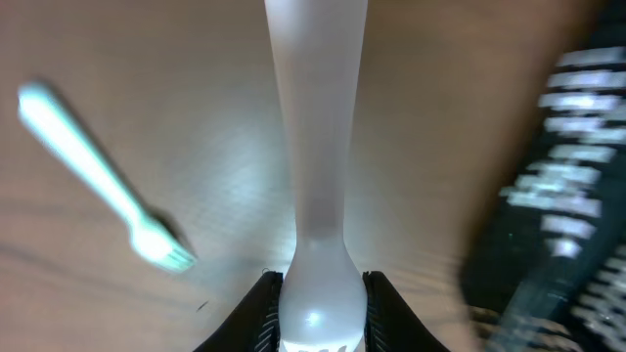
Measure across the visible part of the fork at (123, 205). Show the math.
Physical span ≈ 16.7 cm
Edges: (21, 88), (181, 271)
Apparent span = √((181 − 21)² + (271 − 88)²) = 243 px
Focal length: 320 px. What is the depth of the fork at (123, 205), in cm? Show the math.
Depth = focal length × physical span ÷ apparent span = 320 × 16.7 ÷ 243 = 22.0 cm
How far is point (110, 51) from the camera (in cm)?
19.7
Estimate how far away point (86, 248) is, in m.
0.25
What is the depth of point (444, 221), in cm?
24.9
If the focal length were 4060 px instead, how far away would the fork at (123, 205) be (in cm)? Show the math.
Depth = focal length × physical span ÷ apparent span = 4060 × 16.7 ÷ 243 = 279.0 cm
